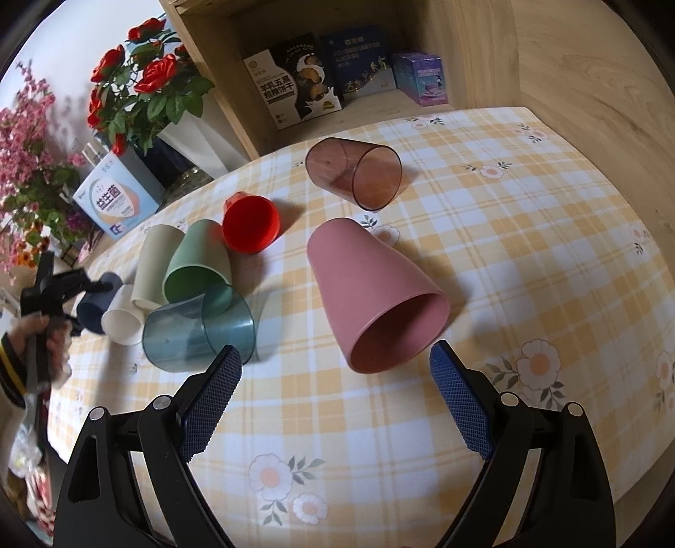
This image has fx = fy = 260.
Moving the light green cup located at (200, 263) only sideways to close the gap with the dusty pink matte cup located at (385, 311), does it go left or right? right
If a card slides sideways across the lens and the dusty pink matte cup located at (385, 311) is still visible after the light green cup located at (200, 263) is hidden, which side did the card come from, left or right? left
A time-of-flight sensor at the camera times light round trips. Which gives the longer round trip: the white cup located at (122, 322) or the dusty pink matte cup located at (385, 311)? the white cup
